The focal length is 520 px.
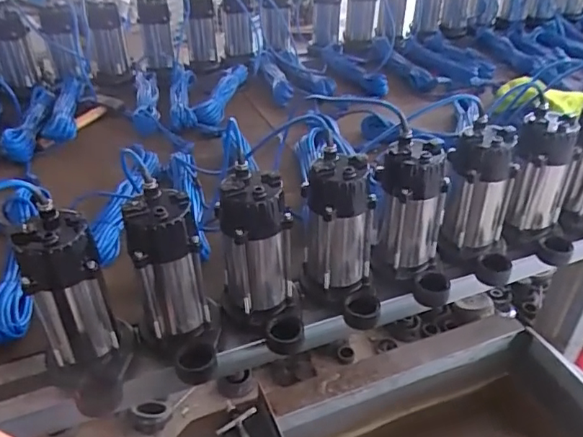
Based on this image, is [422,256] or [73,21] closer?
[422,256]

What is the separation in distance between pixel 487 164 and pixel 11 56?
119.1 centimetres

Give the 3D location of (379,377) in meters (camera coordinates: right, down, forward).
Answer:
(0.123, 0.222, 0.726)

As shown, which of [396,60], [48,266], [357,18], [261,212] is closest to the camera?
[48,266]

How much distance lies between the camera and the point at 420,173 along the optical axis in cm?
74.5

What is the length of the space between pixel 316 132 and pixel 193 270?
554 mm

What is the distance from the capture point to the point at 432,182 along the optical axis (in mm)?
767

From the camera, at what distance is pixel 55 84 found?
132.3 cm

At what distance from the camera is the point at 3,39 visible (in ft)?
4.22

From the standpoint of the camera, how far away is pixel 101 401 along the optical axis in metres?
0.66

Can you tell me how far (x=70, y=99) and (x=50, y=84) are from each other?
0.06m

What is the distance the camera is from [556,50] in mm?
1617

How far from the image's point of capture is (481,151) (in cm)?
80.6

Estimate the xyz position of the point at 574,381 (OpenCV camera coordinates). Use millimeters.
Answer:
(408, 235, 748)

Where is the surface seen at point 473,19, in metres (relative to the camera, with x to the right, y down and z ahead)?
(0.630, -0.686, 1.790)

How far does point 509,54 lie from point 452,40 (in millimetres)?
262

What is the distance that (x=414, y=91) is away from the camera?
5.025 feet

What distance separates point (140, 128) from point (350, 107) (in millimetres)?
509

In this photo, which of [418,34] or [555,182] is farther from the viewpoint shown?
[418,34]

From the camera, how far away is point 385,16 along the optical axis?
1.70 meters

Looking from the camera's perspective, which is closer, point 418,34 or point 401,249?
point 401,249

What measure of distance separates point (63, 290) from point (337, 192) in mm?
375

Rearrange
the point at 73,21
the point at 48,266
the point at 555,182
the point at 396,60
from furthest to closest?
the point at 396,60 → the point at 73,21 → the point at 555,182 → the point at 48,266
